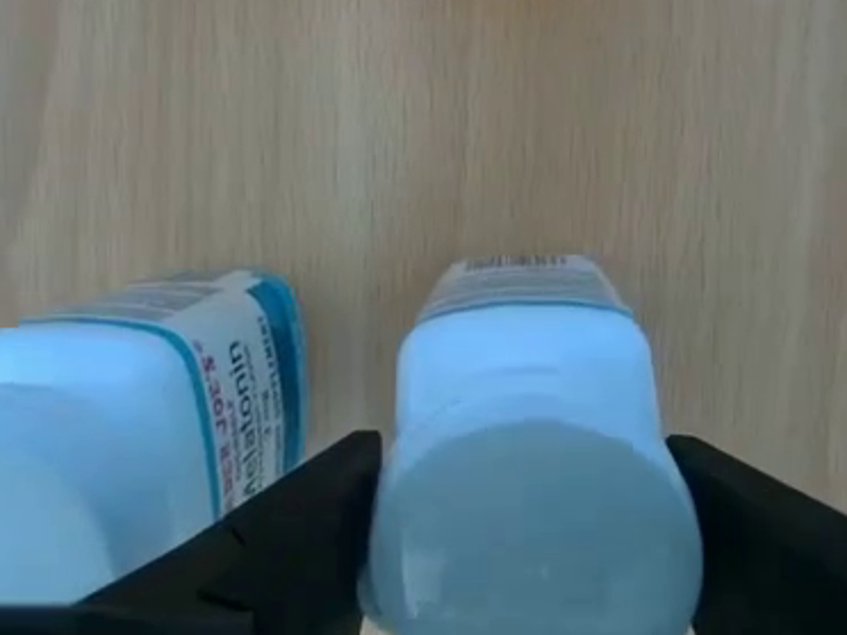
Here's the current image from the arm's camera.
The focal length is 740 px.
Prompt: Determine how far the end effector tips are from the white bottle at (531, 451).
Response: around 2.9cm

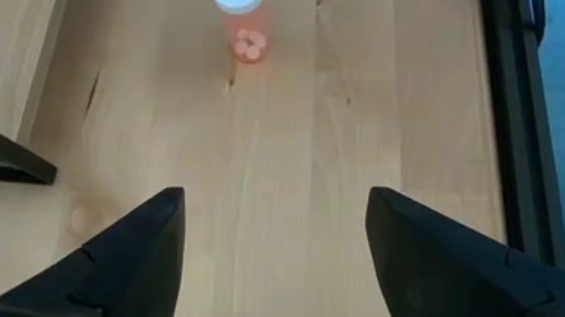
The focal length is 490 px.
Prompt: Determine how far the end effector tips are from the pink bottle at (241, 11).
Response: around 15.7cm

